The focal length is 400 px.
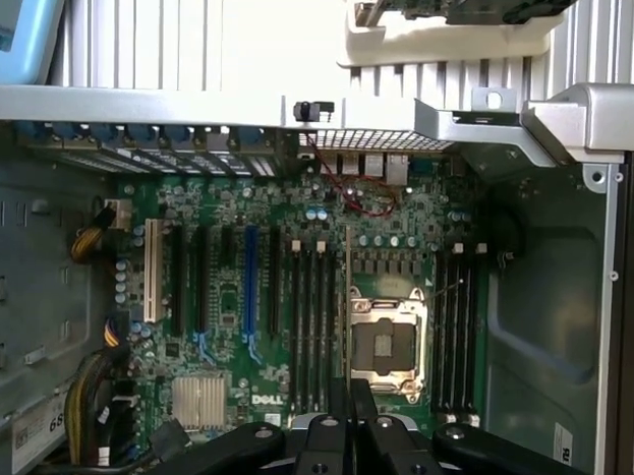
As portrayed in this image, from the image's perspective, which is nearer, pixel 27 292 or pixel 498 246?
pixel 27 292

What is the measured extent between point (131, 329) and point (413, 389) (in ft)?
0.818

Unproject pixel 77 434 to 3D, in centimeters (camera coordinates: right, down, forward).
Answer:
(-16.1, 13.3, 26.6)

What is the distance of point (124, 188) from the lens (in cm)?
34.2

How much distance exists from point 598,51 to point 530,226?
0.701ft

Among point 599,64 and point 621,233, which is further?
point 599,64

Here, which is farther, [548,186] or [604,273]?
[548,186]

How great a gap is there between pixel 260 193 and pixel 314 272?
0.083 meters

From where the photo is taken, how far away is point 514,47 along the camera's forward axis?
0.363 metres

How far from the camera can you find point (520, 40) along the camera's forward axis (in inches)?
14.04

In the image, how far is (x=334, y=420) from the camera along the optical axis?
0.111m

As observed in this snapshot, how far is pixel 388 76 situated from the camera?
0.369 meters

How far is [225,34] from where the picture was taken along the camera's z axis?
0.360m

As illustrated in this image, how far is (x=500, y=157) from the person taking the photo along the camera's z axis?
25.0 cm

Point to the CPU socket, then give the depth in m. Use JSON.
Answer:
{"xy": [386, 343], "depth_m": 0.350}

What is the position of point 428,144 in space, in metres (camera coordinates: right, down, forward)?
(0.083, -0.068, 0.295)

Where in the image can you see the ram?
[348, 297]

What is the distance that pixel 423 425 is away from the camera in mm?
352

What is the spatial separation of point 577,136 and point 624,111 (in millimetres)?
25
